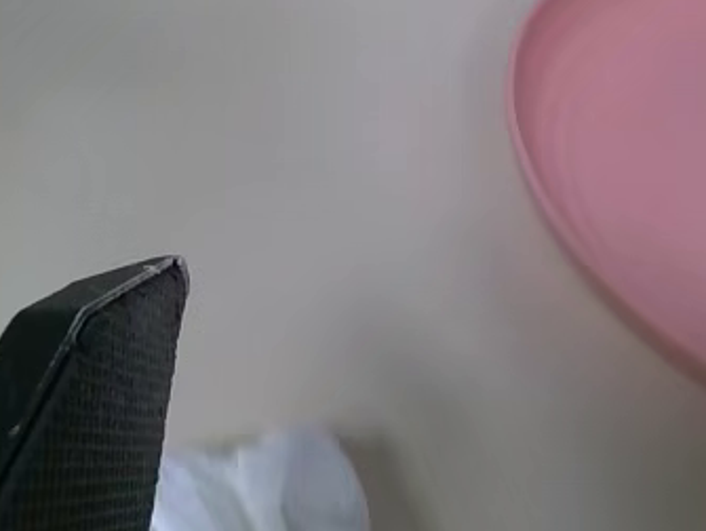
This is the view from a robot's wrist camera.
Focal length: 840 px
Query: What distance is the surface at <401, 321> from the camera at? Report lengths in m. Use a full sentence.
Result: The z-distance from the camera to the surface at <401, 321> is 0.197 meters.
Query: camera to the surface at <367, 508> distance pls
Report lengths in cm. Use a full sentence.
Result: Along the camera's viewing axis, the surface at <367, 508> is 16.5 centimeters out.
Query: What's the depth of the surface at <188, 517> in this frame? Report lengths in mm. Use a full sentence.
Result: The depth of the surface at <188, 517> is 147 millimeters.
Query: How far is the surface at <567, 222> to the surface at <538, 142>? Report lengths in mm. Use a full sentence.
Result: The distance of the surface at <567, 222> from the surface at <538, 142> is about 29 millimeters.
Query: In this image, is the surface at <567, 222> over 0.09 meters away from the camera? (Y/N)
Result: Y
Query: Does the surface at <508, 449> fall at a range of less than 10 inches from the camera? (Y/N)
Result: Y
